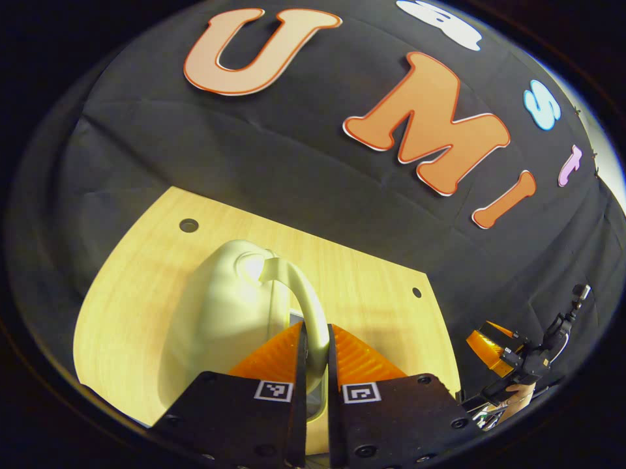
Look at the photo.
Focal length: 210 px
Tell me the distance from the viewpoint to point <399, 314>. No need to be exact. 0.62 m
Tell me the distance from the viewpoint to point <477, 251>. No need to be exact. 0.68 m
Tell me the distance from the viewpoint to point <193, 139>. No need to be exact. 0.42 m
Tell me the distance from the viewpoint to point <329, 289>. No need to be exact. 0.60 m
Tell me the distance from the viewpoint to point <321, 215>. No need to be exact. 0.63 m
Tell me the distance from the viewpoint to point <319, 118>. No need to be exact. 0.37 m
